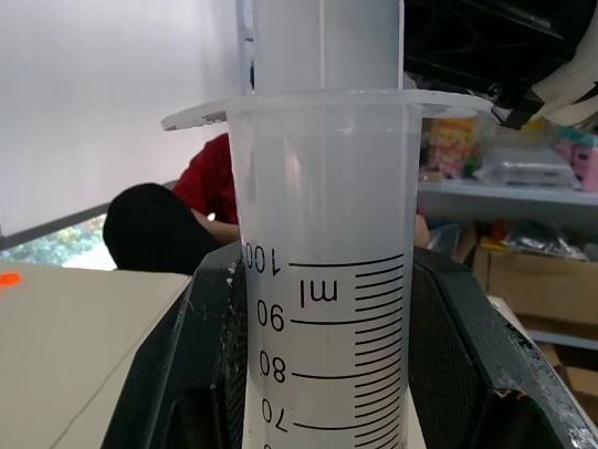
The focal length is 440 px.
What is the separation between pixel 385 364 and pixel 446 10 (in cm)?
7.4

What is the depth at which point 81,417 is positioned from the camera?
0.314 m

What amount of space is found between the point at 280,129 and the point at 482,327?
0.148 feet

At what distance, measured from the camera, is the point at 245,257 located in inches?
3.38

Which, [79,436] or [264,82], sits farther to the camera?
[79,436]

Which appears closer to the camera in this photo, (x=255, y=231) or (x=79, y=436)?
(x=255, y=231)

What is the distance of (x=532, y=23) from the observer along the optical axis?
10.5cm

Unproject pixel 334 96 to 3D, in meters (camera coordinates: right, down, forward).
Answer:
(0.006, -0.021, 0.072)

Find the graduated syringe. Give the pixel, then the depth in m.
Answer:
[324,332], 0.079 m

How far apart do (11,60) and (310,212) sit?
0.956m

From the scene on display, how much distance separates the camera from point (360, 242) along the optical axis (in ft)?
0.254

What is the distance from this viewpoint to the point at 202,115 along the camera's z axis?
8.2cm

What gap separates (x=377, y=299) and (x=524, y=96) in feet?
0.286

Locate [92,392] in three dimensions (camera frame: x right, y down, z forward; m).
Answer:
(-0.165, 0.134, 0.340)

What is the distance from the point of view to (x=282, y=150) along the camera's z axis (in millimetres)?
75

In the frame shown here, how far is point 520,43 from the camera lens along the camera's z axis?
4.25 inches

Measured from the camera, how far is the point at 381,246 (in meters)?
0.079

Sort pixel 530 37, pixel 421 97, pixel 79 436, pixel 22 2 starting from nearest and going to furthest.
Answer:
pixel 421 97 < pixel 530 37 < pixel 79 436 < pixel 22 2
